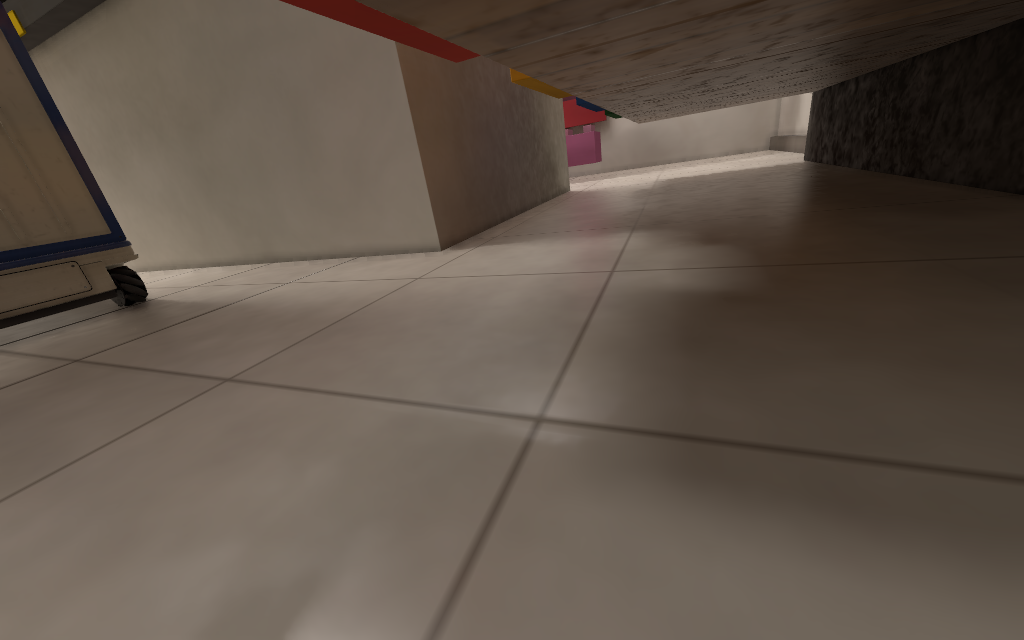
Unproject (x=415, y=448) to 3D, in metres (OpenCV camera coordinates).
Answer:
(-0.074, 0.098, 0.286)

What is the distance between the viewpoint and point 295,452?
304 mm

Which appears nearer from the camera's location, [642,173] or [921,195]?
[921,195]

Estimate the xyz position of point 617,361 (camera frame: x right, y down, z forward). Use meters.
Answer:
(0.101, 0.040, 0.360)

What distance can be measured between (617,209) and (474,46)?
1000 millimetres

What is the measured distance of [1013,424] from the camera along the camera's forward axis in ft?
0.740

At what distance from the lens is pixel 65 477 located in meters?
0.319

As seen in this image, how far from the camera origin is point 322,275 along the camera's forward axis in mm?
975

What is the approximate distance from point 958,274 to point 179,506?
78.1cm

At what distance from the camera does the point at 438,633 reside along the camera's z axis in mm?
168

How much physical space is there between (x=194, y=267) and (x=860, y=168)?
250.8cm

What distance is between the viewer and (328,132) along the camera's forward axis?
1.020 meters

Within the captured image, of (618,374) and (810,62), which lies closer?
(618,374)

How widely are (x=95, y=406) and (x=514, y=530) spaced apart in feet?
1.783

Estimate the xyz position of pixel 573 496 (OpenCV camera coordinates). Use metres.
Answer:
(0.037, 0.106, 0.225)

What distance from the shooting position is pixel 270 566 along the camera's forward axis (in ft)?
0.693

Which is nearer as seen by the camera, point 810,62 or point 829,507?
point 829,507

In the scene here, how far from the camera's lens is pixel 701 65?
0.657m

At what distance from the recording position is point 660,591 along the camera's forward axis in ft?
0.558

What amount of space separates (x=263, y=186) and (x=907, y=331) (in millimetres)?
1489

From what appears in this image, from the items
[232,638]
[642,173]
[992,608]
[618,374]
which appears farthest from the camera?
[642,173]

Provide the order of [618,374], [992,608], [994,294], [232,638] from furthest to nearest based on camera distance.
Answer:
[994,294], [618,374], [232,638], [992,608]

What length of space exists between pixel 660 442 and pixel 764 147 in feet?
12.531
